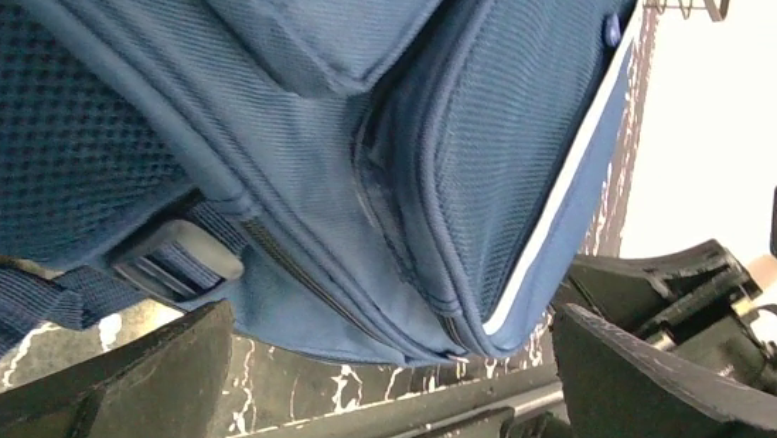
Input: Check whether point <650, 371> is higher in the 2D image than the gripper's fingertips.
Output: no
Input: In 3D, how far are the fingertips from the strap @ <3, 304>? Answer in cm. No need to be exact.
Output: about 14 cm
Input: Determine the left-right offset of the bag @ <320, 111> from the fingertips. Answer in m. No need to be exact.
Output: left by 0.02 m
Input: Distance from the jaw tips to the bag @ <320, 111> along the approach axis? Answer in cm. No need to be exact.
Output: about 3 cm
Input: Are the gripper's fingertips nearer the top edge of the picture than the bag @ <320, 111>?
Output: no
